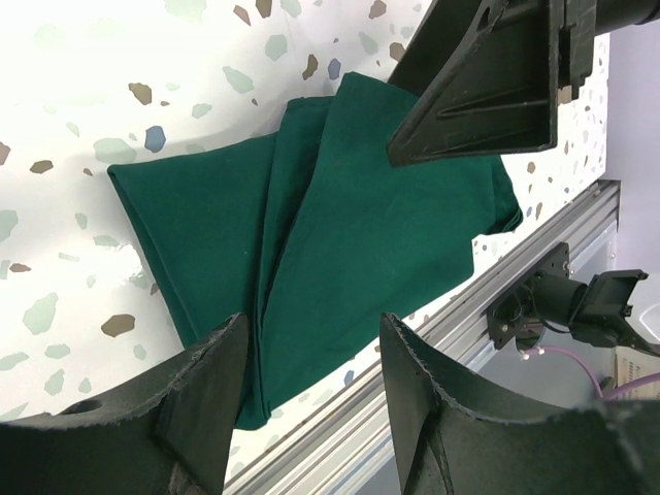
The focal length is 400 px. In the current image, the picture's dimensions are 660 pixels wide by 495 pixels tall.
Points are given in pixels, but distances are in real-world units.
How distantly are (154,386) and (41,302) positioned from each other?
0.190 metres

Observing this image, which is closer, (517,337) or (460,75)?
(460,75)

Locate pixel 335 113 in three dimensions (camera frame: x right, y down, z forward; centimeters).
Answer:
(-0.1, -8.6, 25.3)

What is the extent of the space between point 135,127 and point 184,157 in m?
0.043

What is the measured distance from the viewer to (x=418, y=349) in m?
0.106

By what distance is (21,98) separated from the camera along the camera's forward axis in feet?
0.657

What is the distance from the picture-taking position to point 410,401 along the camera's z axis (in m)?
0.093

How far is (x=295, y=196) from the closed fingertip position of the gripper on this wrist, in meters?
0.123

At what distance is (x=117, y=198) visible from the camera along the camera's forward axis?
0.235 meters

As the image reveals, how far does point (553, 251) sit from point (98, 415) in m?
0.629

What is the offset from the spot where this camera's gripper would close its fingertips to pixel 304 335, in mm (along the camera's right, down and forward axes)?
(-12, 29, 106)

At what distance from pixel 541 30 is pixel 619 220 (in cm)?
70.0

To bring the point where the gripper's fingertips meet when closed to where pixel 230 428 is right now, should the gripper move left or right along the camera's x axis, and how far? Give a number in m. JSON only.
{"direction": "left", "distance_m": 0.023}

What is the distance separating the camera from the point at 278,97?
0.284 meters

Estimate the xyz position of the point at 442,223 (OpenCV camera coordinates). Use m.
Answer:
(0.088, -0.023, 0.334)

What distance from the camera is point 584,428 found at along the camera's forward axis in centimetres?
3.6

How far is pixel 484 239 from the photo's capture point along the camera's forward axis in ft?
1.574

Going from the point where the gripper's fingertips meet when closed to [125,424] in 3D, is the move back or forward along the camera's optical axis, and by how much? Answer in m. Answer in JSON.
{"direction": "back", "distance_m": 0.090}

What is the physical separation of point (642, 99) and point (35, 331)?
78.5 cm

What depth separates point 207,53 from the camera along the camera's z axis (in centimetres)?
24.9

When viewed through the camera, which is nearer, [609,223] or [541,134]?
[541,134]

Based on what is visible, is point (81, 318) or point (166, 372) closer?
point (166, 372)

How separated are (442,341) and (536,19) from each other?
371 millimetres

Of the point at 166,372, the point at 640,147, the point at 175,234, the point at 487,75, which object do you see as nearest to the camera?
the point at 166,372

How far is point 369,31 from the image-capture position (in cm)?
31.8

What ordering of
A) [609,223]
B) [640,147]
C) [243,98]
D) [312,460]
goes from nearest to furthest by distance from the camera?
[243,98] < [312,460] < [640,147] < [609,223]

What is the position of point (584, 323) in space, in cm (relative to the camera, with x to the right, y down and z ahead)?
(29.6, 8.6, 47.5)
